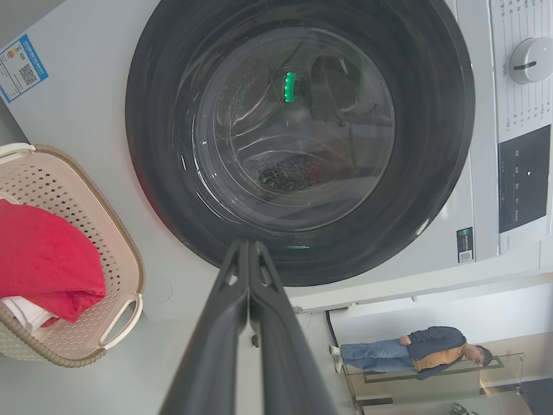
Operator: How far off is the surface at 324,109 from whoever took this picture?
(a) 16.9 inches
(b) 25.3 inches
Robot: (a)
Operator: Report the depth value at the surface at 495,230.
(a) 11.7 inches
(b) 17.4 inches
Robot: (b)
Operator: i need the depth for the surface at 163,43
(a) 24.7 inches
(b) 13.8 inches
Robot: (b)
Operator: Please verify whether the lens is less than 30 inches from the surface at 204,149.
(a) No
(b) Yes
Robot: (b)
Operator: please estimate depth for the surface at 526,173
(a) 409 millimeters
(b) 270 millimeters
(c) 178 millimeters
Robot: (a)
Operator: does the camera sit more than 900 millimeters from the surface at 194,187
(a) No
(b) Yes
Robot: (a)
